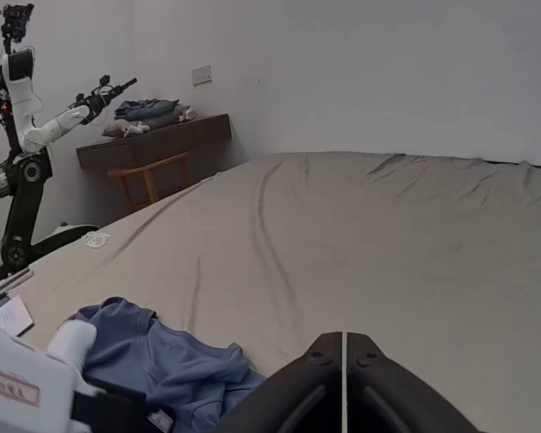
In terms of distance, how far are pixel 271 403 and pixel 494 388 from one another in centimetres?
31.9

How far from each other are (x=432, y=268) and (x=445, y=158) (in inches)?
30.26

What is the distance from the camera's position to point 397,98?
1.10 metres

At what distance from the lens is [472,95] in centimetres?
91.0

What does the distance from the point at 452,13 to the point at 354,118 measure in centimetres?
59.2

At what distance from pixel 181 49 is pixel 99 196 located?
3.793 ft

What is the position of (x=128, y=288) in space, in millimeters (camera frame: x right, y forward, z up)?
(-294, 596, -142)

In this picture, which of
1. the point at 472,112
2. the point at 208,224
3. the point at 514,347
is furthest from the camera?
the point at 472,112

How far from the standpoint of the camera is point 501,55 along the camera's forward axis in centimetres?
78.1

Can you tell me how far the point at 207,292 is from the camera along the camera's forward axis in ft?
1.77

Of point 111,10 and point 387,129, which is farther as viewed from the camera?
point 111,10

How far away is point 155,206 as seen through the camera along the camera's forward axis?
1.07 metres

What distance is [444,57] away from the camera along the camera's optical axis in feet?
3.02

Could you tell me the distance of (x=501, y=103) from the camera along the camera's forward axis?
85.0cm

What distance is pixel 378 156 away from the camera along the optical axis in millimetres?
1184

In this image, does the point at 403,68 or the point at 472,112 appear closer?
the point at 472,112

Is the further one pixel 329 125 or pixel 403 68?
pixel 329 125

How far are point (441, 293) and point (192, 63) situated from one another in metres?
1.84

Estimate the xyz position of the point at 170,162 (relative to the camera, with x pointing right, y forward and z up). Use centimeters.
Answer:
(-49.1, 147.4, 25.1)

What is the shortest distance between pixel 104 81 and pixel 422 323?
1595 mm

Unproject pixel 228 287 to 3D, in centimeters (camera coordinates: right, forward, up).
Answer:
(-7.7, 54.3, -12.4)

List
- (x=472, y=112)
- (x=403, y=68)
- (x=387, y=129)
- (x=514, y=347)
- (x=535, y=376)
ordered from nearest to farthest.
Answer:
(x=535, y=376)
(x=514, y=347)
(x=472, y=112)
(x=403, y=68)
(x=387, y=129)

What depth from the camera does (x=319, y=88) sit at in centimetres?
129.5
